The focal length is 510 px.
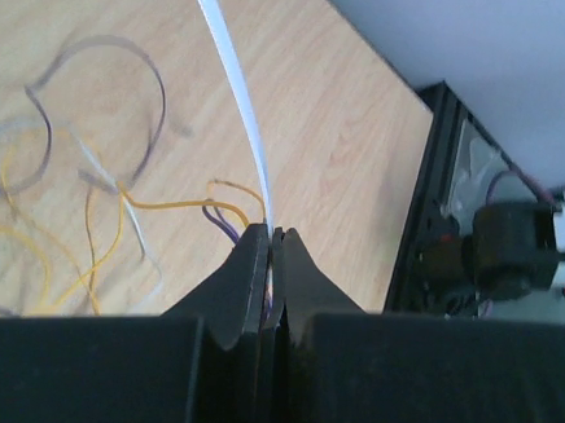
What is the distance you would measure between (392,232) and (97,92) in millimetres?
349

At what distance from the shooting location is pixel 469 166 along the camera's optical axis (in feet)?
2.39

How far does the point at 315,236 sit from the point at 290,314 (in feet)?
1.38

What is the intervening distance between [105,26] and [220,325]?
1.318 ft

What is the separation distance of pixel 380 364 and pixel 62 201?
1.177 feet

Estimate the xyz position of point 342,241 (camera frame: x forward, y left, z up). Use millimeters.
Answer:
(524, -61, -30)

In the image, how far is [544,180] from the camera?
2.786ft

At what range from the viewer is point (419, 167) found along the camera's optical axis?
2.144 feet

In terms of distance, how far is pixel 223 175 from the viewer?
1.474 feet

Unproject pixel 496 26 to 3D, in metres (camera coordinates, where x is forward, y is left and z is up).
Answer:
(0.668, -0.286, 0.248)

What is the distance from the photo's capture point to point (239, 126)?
47.8 cm

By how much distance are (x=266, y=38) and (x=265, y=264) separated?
47.0 cm

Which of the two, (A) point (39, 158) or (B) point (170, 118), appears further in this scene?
(B) point (170, 118)

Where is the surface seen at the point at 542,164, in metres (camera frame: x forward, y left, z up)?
(0.826, -0.421, 0.076)

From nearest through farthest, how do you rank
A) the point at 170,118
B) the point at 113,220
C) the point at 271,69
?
the point at 113,220, the point at 170,118, the point at 271,69

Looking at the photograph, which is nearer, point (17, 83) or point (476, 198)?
point (17, 83)

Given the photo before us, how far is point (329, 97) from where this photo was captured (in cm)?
57.6

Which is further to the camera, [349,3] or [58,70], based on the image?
[349,3]

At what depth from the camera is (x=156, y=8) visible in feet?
1.48

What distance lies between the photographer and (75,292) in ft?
1.12

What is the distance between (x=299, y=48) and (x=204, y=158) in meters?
0.21

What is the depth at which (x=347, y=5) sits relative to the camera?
71.5 centimetres

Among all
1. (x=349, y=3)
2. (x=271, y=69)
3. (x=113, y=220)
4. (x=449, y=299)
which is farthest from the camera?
(x=349, y=3)
